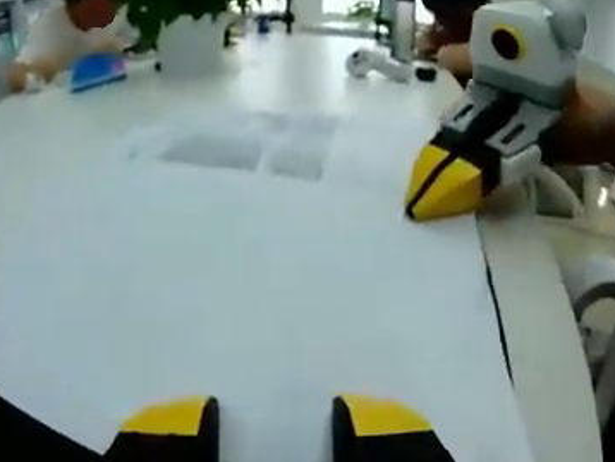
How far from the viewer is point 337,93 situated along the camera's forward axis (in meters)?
0.521

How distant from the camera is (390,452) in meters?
0.072

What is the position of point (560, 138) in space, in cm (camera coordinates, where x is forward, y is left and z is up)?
(21.6, -19.0, 7.0)

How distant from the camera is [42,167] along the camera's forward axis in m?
0.289

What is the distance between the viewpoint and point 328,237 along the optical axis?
0.203 m

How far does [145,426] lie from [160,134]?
0.320 meters

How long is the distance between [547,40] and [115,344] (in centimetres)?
29.6

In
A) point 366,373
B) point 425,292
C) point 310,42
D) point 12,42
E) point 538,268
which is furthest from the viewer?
point 12,42

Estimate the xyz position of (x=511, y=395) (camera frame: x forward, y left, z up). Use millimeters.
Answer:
(119, -84, -64)

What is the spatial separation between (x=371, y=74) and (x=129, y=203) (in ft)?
2.055

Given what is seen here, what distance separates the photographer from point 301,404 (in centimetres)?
11.9

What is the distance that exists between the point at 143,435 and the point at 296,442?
0.177 ft

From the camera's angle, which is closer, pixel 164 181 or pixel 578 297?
pixel 164 181

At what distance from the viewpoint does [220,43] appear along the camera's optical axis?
0.689 meters

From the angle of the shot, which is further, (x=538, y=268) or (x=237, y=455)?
(x=538, y=268)

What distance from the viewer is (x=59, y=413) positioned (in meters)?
0.102

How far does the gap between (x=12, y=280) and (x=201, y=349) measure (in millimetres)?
128

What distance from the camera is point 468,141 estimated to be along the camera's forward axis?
0.726 ft

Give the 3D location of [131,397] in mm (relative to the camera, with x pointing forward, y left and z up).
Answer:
(114, 65, -62)

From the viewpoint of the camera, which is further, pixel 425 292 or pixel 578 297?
pixel 578 297

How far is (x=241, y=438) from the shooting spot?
10.6cm

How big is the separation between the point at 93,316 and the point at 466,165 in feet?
0.722

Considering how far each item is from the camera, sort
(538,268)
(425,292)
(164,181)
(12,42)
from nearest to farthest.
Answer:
(425,292)
(538,268)
(164,181)
(12,42)
